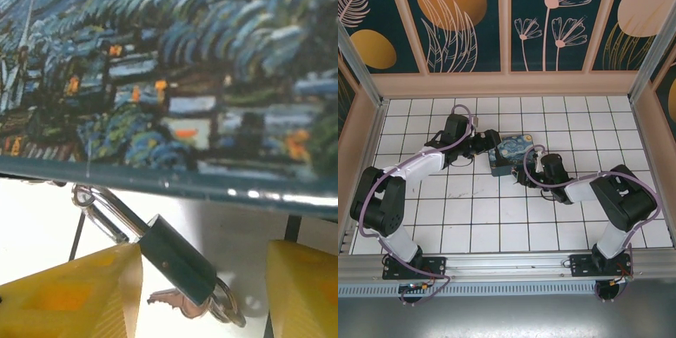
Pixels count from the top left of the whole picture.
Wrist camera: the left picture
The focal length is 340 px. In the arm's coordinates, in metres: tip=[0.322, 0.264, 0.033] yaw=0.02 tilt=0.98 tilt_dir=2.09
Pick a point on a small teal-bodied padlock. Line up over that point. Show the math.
Small teal-bodied padlock: pixel (176, 262)
Spot straight below the gripper: (206, 259)
Offset right in the picture ≈ -0.006 m
Offset up in the picture ≈ -0.001 m
Picture right, in the arm's axes = (cos(yaw), sin(yaw)) = (cos(0.02), sin(0.02)) = (1.000, 0.020)
Picture up, in the arm's axes = (-sin(yaw), cos(yaw)) = (-0.020, 1.000)
Move = offset right × picture right + offset up × picture up = -0.006 × (1.000, 0.020) + (-0.001) × (-0.020, 1.000) = (-0.006, -0.001) m
Target = tip + move = (0.322, 0.264) + (-0.006, -0.001) = (0.316, 0.263) m
Length of the move = √((-0.006)² + (-0.001)²) = 0.006 m
Lined up already (within 0.02 m)? 0.006 < 0.02, so yes
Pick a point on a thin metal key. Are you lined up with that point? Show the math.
Thin metal key: pixel (171, 300)
Spot straight below the gripper: (206, 259)
Offset right in the picture ≈ -0.029 m
Offset up in the picture ≈ -0.013 m
Picture right, in the arm's axes = (cos(yaw), sin(yaw)) = (cos(0.02), sin(0.02)) = (1.000, 0.020)
Picture up, in the arm's axes = (-sin(yaw), cos(yaw)) = (-0.020, 1.000)
Move = offset right × picture right + offset up × picture up = -0.029 × (1.000, 0.020) + (-0.013) × (-0.020, 1.000) = (-0.029, -0.014) m
Target = tip + move = (0.322, 0.264) + (-0.029, -0.014) = (0.293, 0.250) m
Length of the move = √((-0.029)² + (-0.014)²) = 0.032 m
Lined up (within 0.02 m)? 0.032 ≥ 0.02, so no
